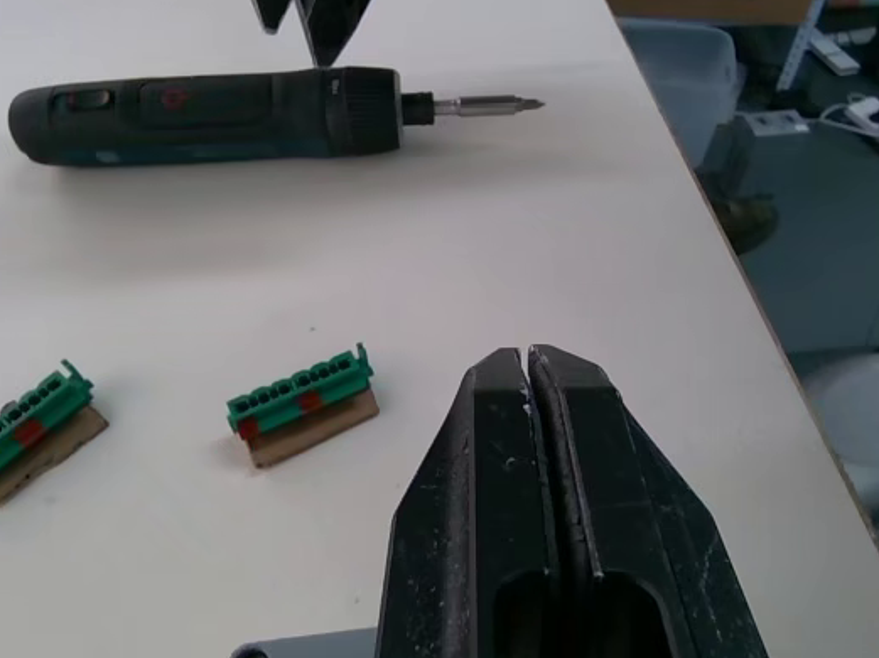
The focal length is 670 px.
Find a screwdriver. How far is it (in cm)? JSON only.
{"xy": [316, 112], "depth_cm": 29.7}
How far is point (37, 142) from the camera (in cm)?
29.5
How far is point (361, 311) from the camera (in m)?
0.260
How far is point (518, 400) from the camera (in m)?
0.077
